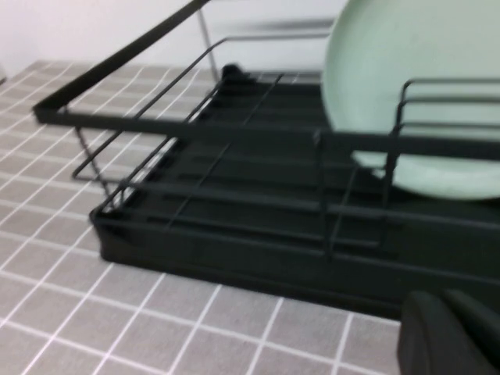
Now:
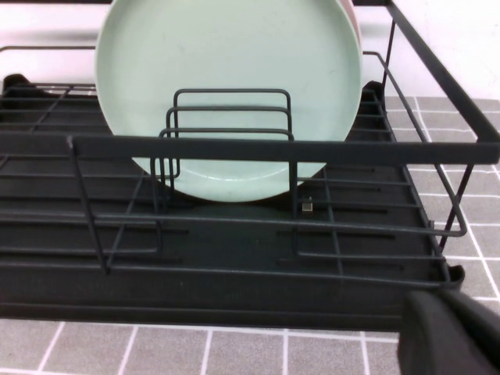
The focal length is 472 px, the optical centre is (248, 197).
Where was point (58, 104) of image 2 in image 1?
[270, 92]
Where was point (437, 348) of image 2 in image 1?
on the gripper
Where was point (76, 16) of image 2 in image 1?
[289, 5]
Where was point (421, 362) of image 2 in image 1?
on the gripper
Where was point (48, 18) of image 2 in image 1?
[262, 9]
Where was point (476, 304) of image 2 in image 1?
on the gripper
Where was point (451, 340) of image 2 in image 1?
on the gripper
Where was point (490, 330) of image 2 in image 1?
on the gripper
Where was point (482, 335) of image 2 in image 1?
on the gripper
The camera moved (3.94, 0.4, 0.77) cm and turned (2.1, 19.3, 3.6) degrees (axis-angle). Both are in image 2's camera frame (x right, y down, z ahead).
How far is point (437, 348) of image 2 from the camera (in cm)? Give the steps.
Same point in image 1: it moves with the camera, so can't triangulate
Depth by eye ~ 8.9 cm
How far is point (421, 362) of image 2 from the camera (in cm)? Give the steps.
Same point in image 1: it moves with the camera, so can't triangulate
Depth by eye ~ 10.1 cm
